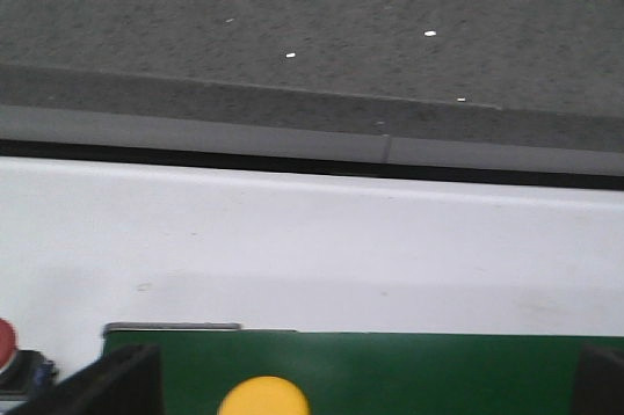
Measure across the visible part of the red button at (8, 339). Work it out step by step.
Real size ≈ 2.1 cm
Edges: (8, 324), (8, 362)
Size in the image = 362 − 324 = 38 px
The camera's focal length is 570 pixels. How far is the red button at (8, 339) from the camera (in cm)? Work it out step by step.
Distance from the camera = focal length × real size / size in the image = 570 × 2.1 / 38 = 31.5 cm
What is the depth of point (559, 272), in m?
0.463
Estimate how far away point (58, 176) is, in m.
0.462
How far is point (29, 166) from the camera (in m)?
0.464
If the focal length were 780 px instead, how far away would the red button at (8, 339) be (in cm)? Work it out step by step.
Distance from the camera = focal length × real size / size in the image = 780 × 2.1 / 38 = 43.1 cm
